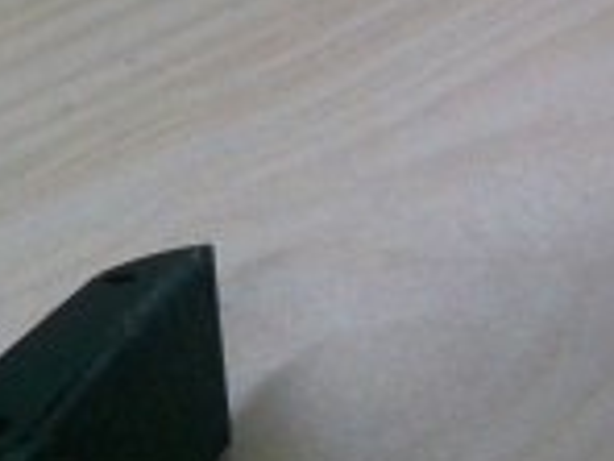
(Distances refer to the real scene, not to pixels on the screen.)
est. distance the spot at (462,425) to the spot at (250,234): 0.038 m
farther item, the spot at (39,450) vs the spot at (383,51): the spot at (383,51)
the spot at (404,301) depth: 0.111 m
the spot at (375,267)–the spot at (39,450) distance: 0.055 m
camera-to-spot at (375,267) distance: 0.114 m
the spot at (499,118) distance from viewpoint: 0.121 m
